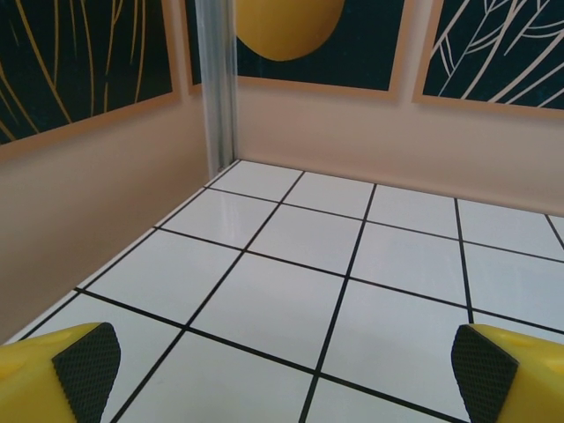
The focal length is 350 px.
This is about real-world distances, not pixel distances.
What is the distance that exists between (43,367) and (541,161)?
51.4 cm

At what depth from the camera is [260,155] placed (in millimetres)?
546

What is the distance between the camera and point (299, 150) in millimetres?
522

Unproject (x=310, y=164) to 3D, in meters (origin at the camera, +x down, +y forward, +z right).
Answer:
(-0.074, 0.526, 0.046)

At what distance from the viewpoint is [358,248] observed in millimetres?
344

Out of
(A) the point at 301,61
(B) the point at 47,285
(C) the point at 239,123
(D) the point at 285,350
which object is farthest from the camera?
(C) the point at 239,123

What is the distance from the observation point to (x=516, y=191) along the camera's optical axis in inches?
17.42

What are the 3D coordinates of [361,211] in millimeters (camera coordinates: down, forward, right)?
(-2, 403, 94)

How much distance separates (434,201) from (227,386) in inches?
13.03

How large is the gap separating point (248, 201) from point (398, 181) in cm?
22.1

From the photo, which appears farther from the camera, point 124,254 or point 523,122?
point 523,122

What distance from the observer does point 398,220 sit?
0.388 m

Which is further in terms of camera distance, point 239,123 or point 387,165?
point 239,123

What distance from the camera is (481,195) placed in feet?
1.510

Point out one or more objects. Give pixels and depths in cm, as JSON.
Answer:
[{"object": "aluminium post", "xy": [216, 84], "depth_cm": 48.7}]

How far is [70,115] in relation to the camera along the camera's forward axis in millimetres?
307

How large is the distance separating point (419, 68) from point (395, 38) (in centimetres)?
4.7

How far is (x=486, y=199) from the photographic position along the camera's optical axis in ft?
1.512
